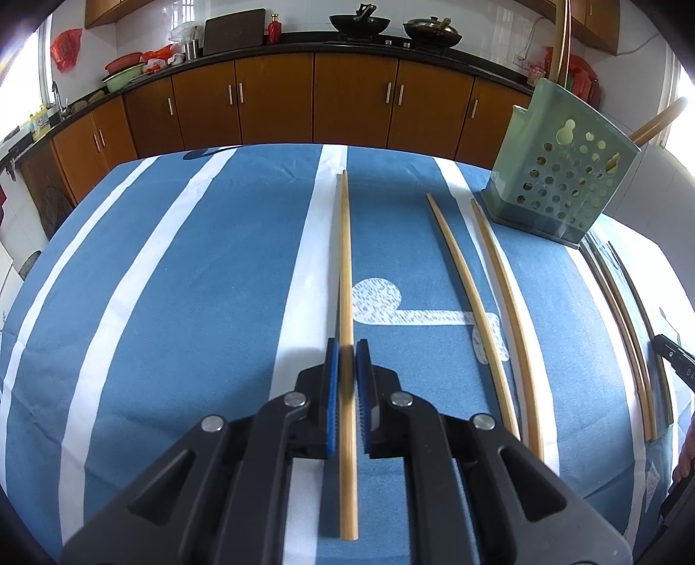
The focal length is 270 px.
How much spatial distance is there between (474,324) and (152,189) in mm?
313

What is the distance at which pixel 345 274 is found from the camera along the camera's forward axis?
6.05 inches

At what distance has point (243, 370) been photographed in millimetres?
117

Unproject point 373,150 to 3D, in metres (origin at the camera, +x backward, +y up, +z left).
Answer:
(-0.276, 0.151, -0.030)

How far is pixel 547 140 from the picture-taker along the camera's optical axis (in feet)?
0.46

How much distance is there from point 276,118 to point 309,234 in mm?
1219

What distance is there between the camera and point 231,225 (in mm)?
181

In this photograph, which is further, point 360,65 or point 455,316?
point 360,65

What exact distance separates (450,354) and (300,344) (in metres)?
0.08

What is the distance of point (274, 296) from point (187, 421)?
0.08 metres

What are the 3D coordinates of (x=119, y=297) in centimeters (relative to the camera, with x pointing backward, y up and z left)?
(-13.2, -0.9, 15.5)

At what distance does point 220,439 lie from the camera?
0.06 m

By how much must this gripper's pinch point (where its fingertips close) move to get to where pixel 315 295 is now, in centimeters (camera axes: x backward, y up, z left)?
(-1.7, 2.8, 1.7)

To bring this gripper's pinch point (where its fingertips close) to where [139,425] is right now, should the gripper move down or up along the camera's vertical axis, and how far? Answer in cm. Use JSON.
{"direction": "down", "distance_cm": 3.6}

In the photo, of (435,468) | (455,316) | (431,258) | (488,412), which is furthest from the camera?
(431,258)

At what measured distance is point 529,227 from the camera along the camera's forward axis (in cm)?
20.7

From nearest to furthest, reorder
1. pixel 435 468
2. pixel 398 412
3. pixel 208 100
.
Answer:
1. pixel 435 468
2. pixel 398 412
3. pixel 208 100

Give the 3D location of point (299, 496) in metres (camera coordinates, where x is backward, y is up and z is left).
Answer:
(-0.083, -0.088, 0.020)

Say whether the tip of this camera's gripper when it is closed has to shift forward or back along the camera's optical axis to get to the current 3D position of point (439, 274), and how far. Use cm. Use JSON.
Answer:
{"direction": "forward", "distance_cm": 3.5}

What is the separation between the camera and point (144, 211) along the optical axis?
19.0 centimetres

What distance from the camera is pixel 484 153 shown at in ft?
3.84

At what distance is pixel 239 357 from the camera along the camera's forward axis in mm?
121

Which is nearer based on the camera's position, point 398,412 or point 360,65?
point 398,412

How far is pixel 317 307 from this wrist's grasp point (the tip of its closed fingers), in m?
0.03

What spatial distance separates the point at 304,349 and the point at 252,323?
0.03 m

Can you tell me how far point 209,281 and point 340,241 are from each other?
0.09 metres

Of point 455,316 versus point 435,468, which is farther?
point 455,316
